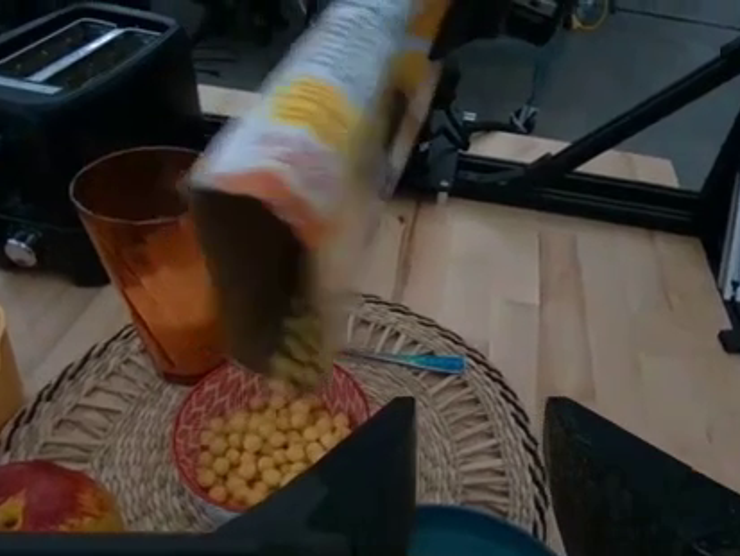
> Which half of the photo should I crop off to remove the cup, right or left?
Left
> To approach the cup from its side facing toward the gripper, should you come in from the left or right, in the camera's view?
Right
